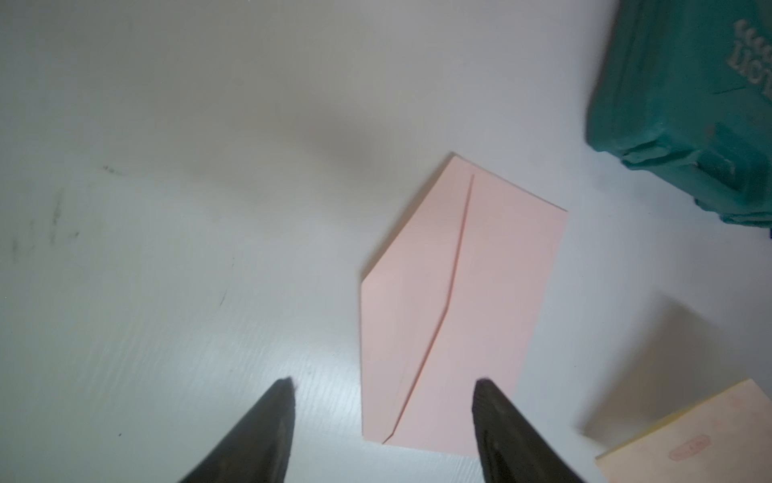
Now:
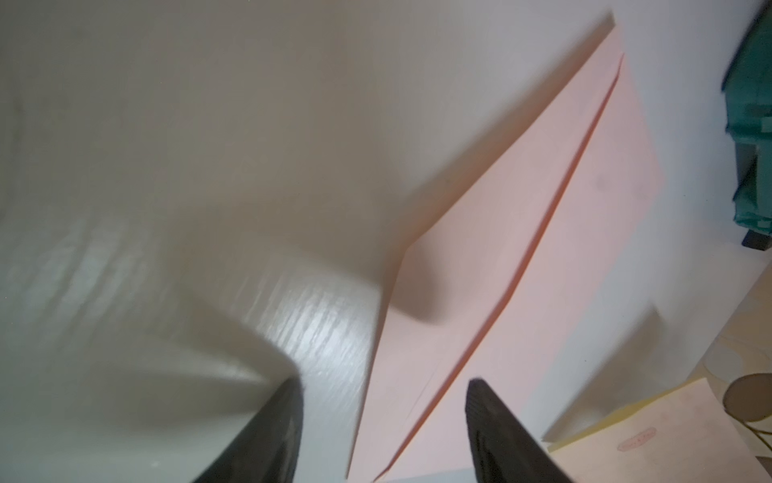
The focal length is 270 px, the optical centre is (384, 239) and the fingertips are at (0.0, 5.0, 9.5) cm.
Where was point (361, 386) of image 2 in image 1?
[357, 373]
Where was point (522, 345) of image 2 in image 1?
[483, 344]
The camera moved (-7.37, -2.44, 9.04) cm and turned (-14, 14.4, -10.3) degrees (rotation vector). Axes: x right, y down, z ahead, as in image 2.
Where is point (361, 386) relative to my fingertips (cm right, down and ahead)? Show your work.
In image 1: (357, 373)
Lens distortion: small
Without the rotation = (357, 373) rotated by (14, -14.4, 10.3) degrees = (273, 292)
Parallax in y = 292 - 386 = -94 px
Pixels from centre = 292 - 239 = 53 px
Depth = (focal length * move down - pixels from centre * move ahead) / parallax = (270 * (-2.44) - 53 * 9.04) / (-94) = (-658.8 - 479.12) / (-94) = -1137.92 / (-94) = 12.1 cm
Right of the camera ≈ -1.0 cm
Down from the camera ≈ 6.2 cm
From the fingertips = (right, down, depth) - fingertips = (-1.0, 6.2, 12.1) - (0.0, 5.0, 9.5) = (-1.0, 1.2, 2.6) cm
Would the fingertips close on that exact spot? no
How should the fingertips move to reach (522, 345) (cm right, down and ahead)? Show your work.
In image 1: (483, 344)
Lens distortion: small
Without the rotation = (483, 344) rotated by (14, -14.4, 10.3) degrees = (395, 278)
Parallax in x = 395 - 522 = -127 px
Pixels from centre = 395 - 384 = 11 px
Depth = (focal length * move right - pixels from centre * move ahead) / parallax = (270 * (-7.37) - 11 * 9.04) / (-127) = (-1989.9 - 99.44) / (-127) = -2089.34 / (-127) = 16.5 cm
Right of the camera ≈ 8.5 cm
Down from the camera ≈ 6.1 cm
From the fingertips = (right, down, depth) - fingertips = (8.5, 6.1, 16.5) - (0.0, 5.0, 9.5) = (8.5, 1.1, 7.0) cm
Would the fingertips close on that exact spot? no
